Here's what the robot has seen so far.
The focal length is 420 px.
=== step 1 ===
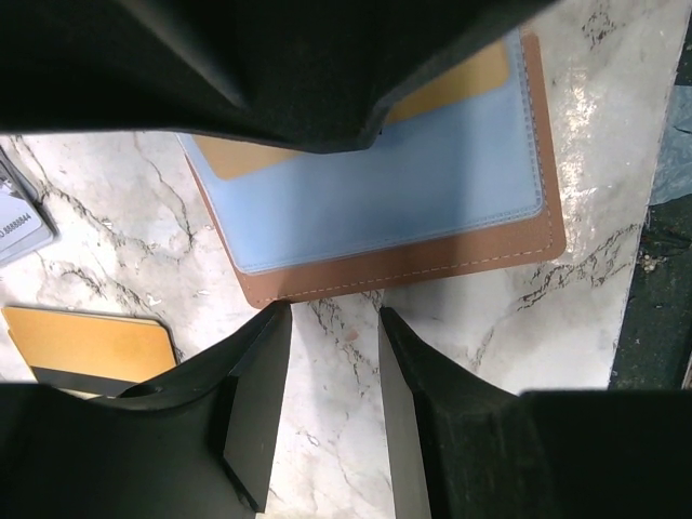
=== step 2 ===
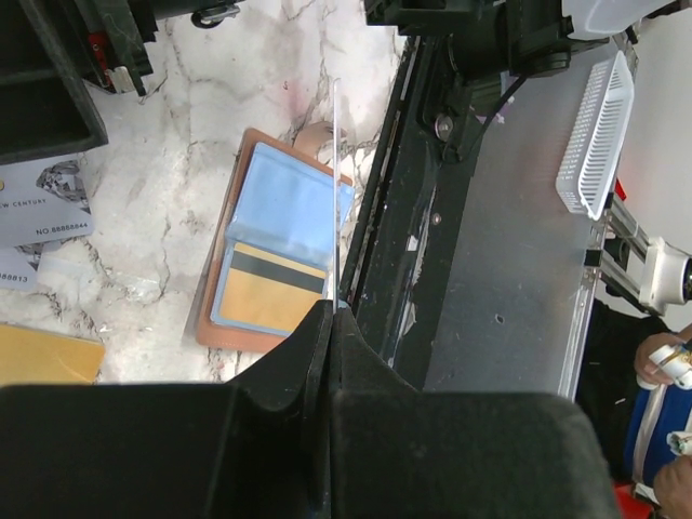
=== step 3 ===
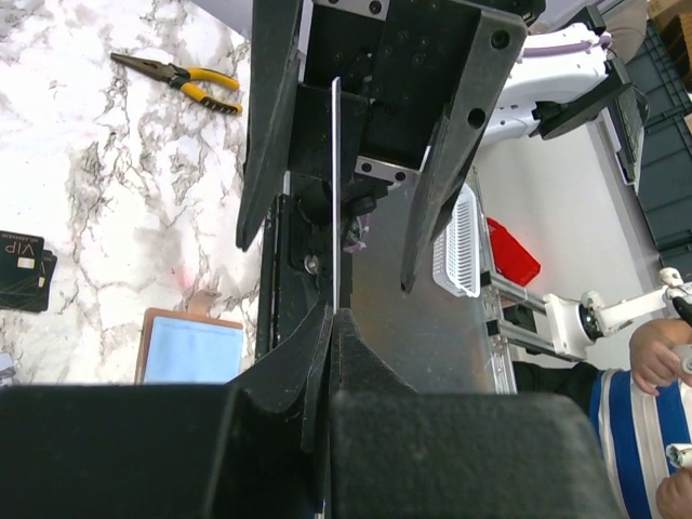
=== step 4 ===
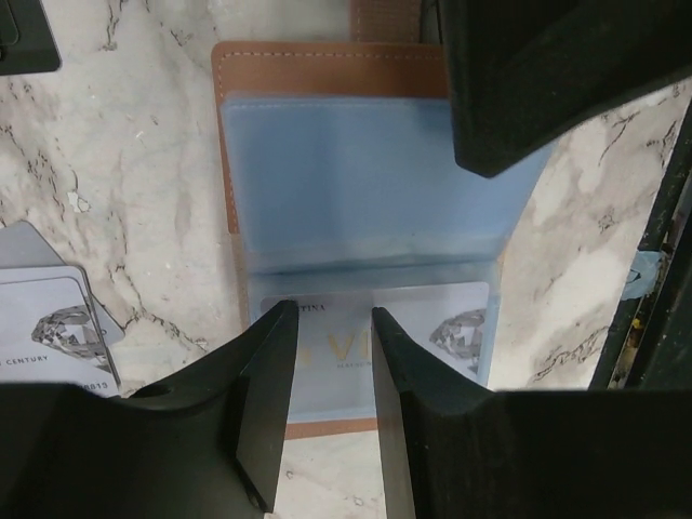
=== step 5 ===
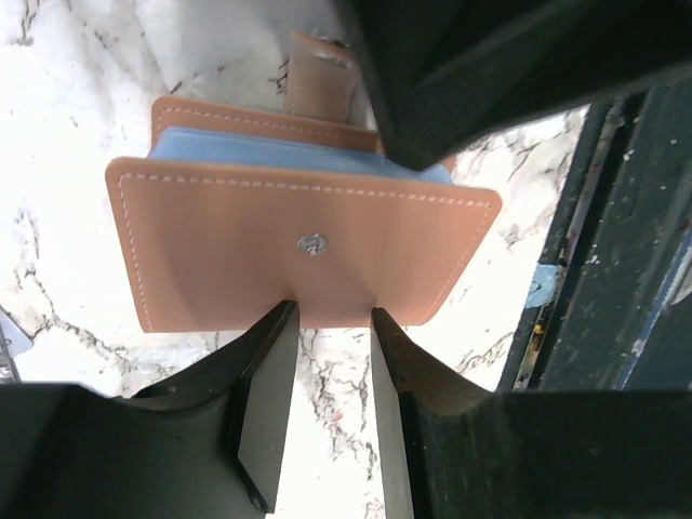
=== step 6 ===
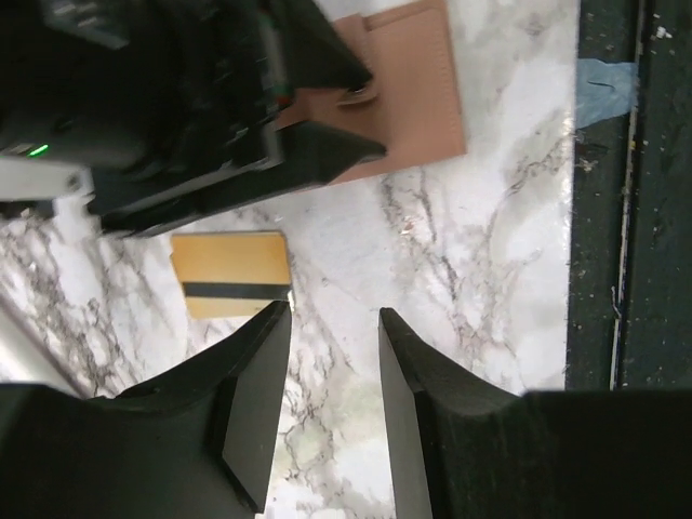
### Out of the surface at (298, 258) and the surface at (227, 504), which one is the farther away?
the surface at (298, 258)

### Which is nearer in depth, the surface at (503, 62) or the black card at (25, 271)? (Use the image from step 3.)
the surface at (503, 62)

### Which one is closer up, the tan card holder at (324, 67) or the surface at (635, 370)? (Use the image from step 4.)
the tan card holder at (324, 67)

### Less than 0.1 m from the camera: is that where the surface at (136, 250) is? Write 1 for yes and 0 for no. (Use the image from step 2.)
0

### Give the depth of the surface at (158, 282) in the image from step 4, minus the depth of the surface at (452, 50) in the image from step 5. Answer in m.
0.076 m

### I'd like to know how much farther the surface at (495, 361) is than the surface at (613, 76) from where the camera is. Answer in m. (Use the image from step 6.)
~0.063 m

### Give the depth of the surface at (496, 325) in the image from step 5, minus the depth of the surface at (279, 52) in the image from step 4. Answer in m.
0.089 m

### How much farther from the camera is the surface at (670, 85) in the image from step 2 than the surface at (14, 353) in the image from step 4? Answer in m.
1.929 m

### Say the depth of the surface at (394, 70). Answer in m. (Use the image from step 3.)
~0.202 m

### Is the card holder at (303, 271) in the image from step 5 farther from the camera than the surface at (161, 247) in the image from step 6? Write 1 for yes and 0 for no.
0

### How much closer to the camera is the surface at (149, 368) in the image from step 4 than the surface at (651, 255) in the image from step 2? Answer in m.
0.737 m

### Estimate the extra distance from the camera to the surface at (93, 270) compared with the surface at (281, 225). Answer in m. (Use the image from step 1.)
~0.045 m

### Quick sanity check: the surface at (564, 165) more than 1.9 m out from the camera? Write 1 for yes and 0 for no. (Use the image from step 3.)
1

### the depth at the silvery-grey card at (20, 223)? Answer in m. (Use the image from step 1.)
~0.165 m

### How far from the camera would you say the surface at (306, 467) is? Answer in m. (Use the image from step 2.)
~0.065 m

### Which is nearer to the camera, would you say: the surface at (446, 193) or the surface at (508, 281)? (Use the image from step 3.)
the surface at (446, 193)

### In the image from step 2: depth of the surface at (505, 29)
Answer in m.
~0.388 m

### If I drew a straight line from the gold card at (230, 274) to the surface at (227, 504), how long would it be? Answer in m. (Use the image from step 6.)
~0.229 m

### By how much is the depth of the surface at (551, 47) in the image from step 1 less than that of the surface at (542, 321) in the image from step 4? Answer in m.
0.083 m

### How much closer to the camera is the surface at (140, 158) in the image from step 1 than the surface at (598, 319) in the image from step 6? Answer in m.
0.109 m

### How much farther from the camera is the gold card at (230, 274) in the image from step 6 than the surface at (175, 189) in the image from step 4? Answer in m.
0.156 m

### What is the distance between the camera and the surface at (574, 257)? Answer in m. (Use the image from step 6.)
~0.246 m

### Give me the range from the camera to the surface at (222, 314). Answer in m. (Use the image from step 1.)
~0.170 m

